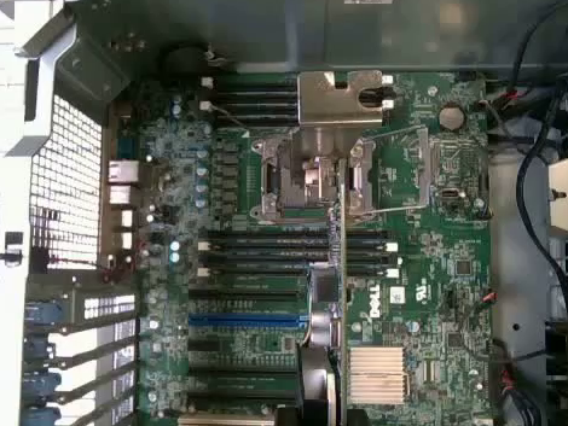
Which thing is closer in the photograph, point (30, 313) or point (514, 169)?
point (30, 313)

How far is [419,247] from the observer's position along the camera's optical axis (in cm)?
37.7

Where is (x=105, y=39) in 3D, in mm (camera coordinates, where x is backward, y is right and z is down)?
(-317, -117, -114)

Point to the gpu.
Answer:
(342,272)

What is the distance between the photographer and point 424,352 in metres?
0.365

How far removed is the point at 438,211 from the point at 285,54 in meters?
0.174

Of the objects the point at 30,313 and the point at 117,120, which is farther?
the point at 117,120

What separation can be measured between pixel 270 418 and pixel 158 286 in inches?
5.48

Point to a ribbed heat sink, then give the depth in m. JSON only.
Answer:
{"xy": [381, 378], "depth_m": 0.361}

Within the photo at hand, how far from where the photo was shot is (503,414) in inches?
14.13

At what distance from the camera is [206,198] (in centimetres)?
39.5

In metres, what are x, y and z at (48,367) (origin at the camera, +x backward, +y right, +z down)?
(-0.275, -0.139, 0.092)

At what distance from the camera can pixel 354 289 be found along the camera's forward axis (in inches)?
14.86

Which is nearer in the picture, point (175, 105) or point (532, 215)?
point (532, 215)

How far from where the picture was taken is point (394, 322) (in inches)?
14.59

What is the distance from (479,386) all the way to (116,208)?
31.8 cm

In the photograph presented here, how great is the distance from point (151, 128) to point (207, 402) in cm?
23.4

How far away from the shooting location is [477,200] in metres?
0.378

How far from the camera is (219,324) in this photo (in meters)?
0.377
